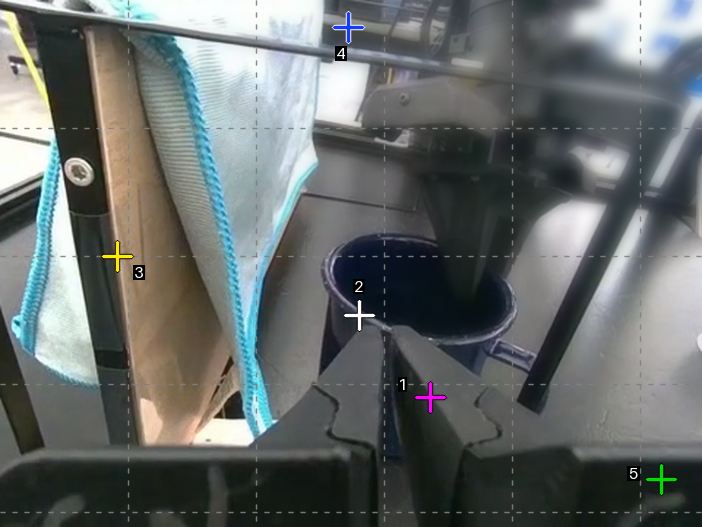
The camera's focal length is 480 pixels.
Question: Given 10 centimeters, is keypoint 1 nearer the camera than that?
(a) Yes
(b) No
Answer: a

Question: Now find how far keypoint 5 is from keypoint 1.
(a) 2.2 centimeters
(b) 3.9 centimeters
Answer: b

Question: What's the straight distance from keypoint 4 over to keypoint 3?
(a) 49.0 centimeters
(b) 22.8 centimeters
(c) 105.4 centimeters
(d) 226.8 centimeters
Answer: c

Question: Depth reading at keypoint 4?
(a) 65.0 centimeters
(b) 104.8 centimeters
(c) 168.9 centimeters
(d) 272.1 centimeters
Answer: b

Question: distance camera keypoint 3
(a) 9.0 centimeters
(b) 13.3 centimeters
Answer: b

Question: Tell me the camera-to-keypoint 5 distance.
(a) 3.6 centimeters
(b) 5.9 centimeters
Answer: a

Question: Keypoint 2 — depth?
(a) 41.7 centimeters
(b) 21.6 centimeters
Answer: b

